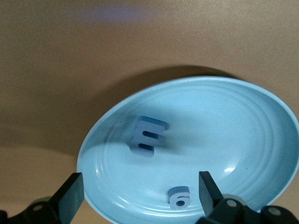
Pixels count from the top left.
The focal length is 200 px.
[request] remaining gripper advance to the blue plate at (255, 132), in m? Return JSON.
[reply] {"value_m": 0.021}
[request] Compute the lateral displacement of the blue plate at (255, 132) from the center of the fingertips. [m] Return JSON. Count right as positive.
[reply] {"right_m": 0.105}
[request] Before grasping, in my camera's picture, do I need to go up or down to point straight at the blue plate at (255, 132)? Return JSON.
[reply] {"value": "up"}
